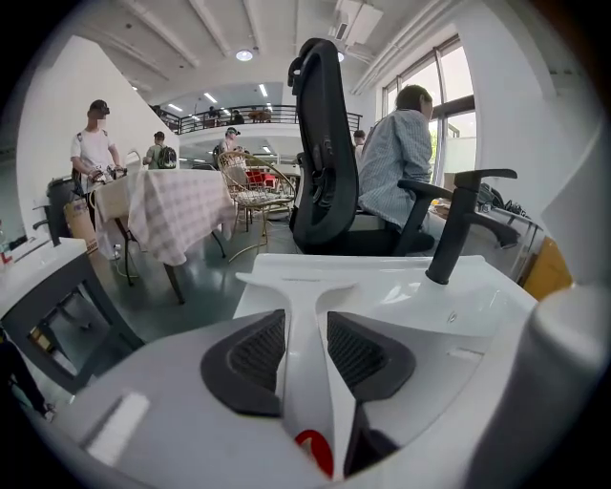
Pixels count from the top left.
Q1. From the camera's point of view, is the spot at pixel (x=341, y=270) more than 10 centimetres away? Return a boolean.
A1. True

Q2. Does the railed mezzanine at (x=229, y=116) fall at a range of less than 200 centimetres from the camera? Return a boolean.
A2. False

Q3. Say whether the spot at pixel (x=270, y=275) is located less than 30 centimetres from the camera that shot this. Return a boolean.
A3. True

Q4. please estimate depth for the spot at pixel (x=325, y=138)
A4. Looks like 39.5 centimetres.

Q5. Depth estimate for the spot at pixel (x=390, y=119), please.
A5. About 41.1 centimetres from the camera.

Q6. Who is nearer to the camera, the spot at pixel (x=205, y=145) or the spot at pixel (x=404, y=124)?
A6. Closer: the spot at pixel (x=404, y=124)

